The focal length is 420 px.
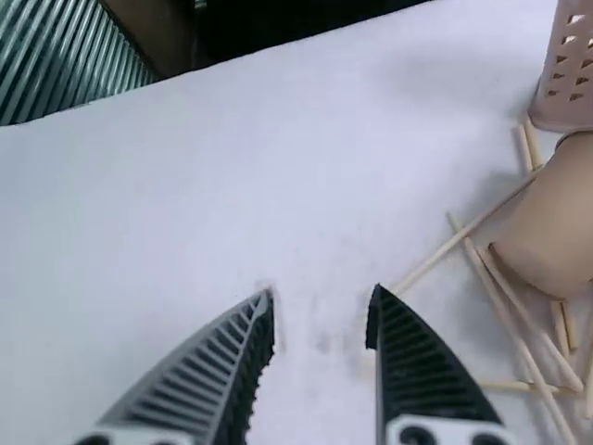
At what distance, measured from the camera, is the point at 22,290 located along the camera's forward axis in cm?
33.9

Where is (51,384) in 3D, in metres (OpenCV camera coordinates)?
(-0.166, 0.117, 0.297)

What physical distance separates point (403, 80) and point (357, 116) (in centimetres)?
4.7

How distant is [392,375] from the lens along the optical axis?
96 mm

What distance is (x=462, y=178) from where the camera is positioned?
0.949 feet

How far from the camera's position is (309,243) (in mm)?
295

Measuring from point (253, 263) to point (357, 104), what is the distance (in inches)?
5.98

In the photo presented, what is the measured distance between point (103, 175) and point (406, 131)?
25.6 cm

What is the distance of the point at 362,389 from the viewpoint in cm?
24.8

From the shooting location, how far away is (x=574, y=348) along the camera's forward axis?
0.229 meters

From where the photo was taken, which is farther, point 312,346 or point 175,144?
point 175,144

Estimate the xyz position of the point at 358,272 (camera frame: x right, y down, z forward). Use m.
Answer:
(0.047, 0.036, 0.278)

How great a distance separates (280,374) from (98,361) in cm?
13.1

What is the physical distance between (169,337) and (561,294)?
23.9cm

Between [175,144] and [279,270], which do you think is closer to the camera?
[279,270]

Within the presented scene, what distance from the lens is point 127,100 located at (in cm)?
40.8

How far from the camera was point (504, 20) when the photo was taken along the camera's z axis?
1.116 ft

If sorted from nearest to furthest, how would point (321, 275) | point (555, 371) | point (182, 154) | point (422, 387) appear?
point (422, 387)
point (555, 371)
point (321, 275)
point (182, 154)

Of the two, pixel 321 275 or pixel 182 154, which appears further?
pixel 182 154

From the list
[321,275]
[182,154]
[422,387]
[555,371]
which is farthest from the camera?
[182,154]

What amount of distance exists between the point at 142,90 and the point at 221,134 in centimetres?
11.3

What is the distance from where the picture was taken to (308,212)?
0.306 m

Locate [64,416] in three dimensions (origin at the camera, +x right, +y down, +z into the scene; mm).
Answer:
(-150, 134, 285)
